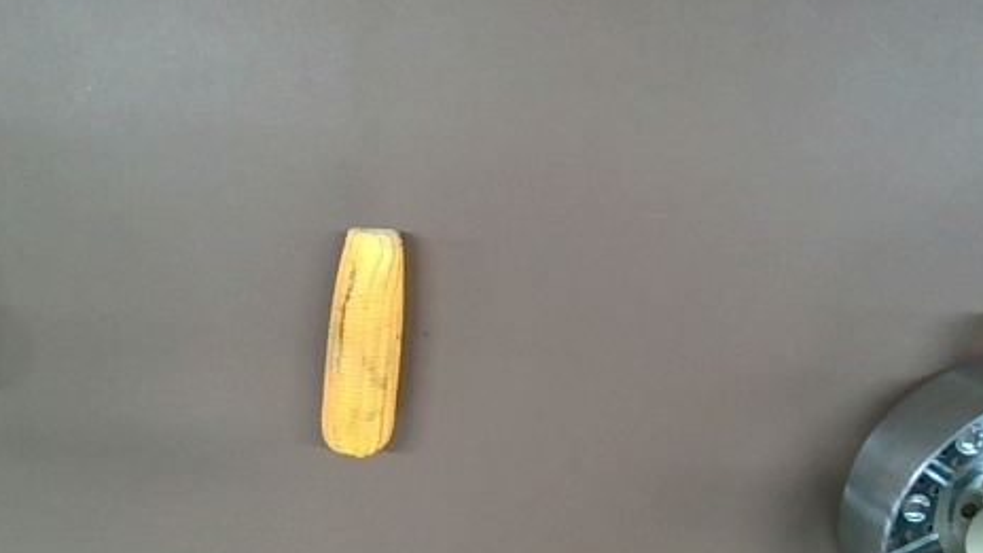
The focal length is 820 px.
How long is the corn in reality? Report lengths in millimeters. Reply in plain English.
151 millimeters or so.
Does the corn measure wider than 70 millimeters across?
No.
